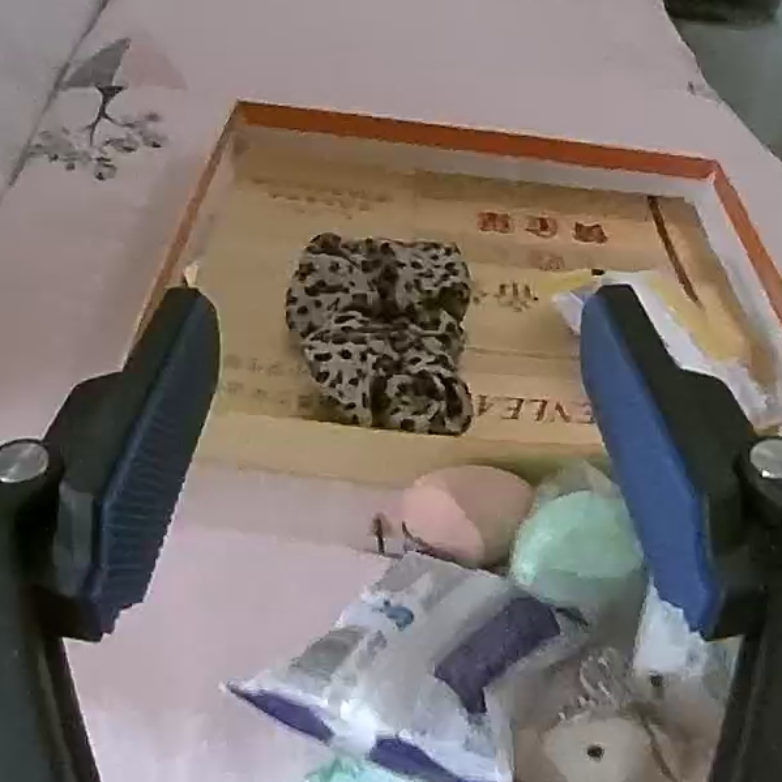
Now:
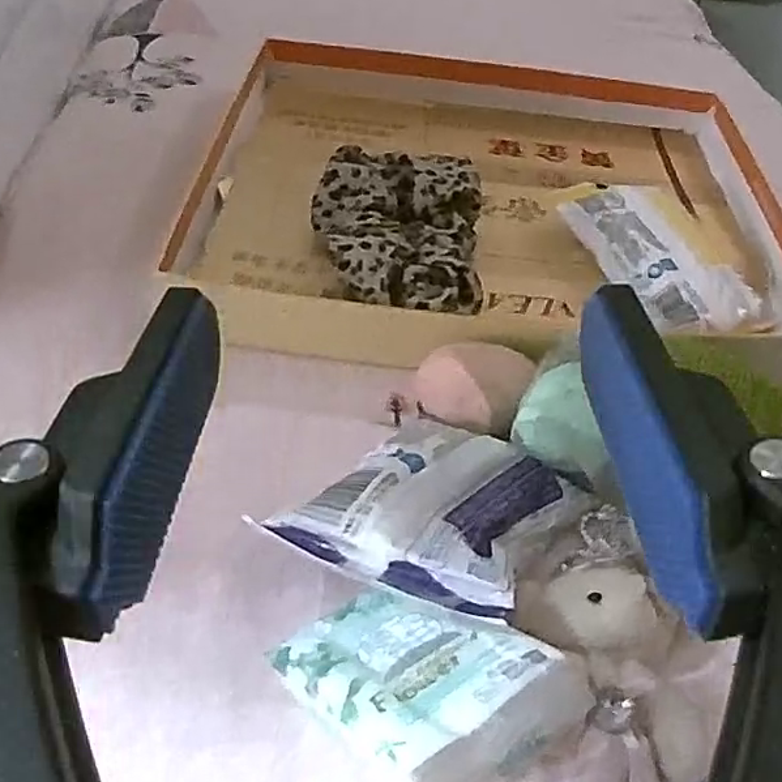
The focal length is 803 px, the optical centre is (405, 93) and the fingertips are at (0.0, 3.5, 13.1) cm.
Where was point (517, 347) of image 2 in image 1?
[512, 469]
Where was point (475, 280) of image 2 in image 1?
[464, 390]
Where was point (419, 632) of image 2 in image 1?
out of view
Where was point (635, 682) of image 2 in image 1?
out of view
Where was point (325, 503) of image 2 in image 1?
[308, 668]
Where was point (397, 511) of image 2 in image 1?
[385, 680]
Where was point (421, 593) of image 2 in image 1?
[412, 772]
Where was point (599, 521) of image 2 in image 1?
[599, 666]
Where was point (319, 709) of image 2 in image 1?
out of view
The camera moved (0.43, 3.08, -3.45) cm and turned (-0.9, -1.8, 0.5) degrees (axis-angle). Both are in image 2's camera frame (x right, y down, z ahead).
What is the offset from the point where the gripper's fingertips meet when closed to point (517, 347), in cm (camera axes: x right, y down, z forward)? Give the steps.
Same point in image 1: (512, 469)
Lens distortion: too large to triangulate
Depth ~ 30.0 cm
Right of the camera ~ 4.4 cm
Down from the camera ~ 9.9 cm
Offset = (right, down, depth) - fingertips = (4.4, 9.9, 30.0) - (0.0, 3.5, 13.1) = (4.4, 6.4, 16.9) cm
Between the fingers? no
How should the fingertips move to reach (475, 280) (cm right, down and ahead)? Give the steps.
Same point in image 1: (464, 390)
Lens distortion: too large to triangulate
Depth ~ 32.5 cm
Right of the camera = (x - centre x) * depth / focal length = (475 - 405) * 32.5 / 803 = 2.8 cm
Down from the camera = (y - centre y) * depth / focal length = (280 - 93) * 32.5 / 803 = 7.6 cm
Offset = (right, down, depth) - fingertips = (2.8, 7.6, 32.5) - (0.0, 3.5, 13.1) = (2.8, 4.1, 19.4) cm
Between the fingers? no
